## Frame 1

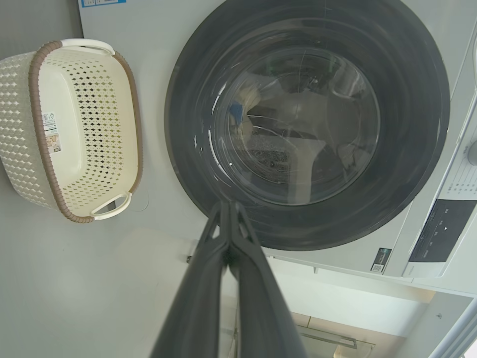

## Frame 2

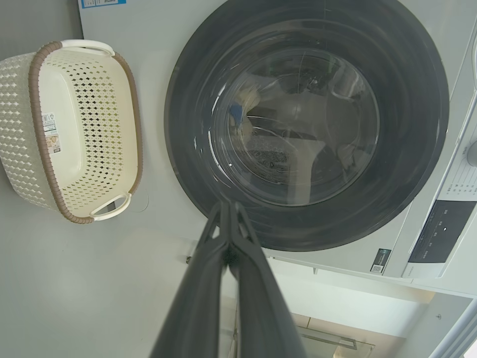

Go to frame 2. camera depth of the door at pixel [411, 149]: 0.40 m
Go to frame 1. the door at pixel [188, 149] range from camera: 0.48 m
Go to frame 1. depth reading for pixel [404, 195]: 0.43 m
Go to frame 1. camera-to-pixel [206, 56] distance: 0.41 m
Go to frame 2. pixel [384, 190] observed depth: 0.43 m
